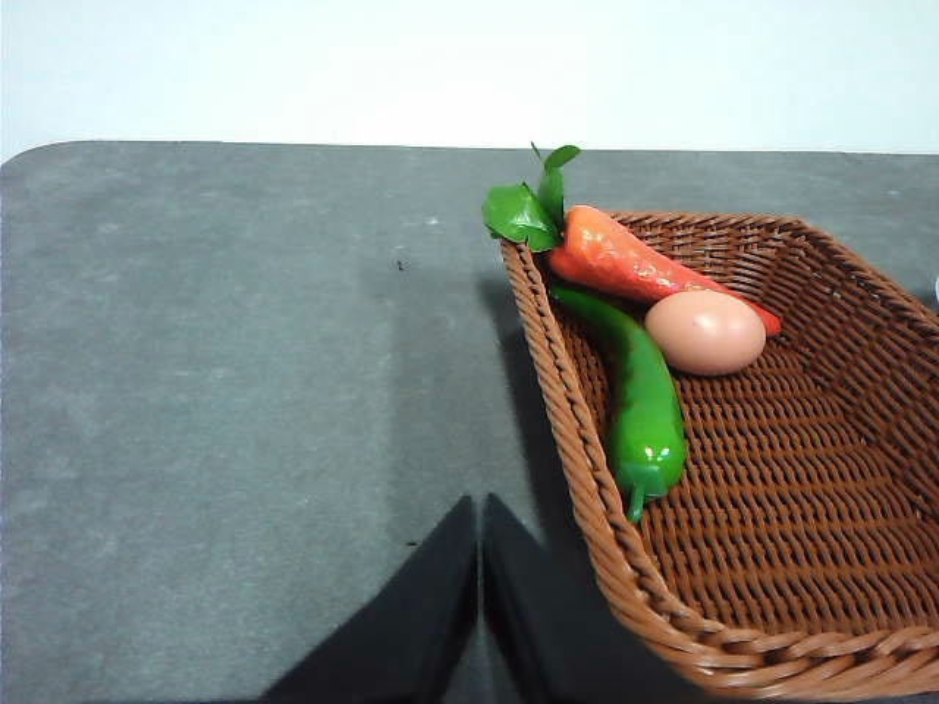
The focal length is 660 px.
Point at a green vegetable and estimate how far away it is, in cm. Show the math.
Pixel: (520, 216)
Edges: (494, 187), (562, 200)
Apparent span = √((562 − 494)² + (200 − 187)²) = 69 px
Physical span ≈ 3.9 cm
Depth = focal length × physical span / apparent span = 660 × 3.9 / 69 = 37.3 cm
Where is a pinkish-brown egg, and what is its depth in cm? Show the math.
Pixel: (709, 333)
Edges: (649, 332), (765, 332)
Apparent span = 765 − 649 = 116 px
Physical span ≈ 5.8 cm
Depth = focal length × physical span / apparent span = 660 × 5.8 / 116 = 33.0 cm
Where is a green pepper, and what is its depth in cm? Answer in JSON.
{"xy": [647, 451], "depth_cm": 25.7}
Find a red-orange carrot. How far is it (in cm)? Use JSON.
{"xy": [602, 255], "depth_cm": 35.6}
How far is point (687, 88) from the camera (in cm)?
70.9
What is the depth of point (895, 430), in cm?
30.5
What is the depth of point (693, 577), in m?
0.246
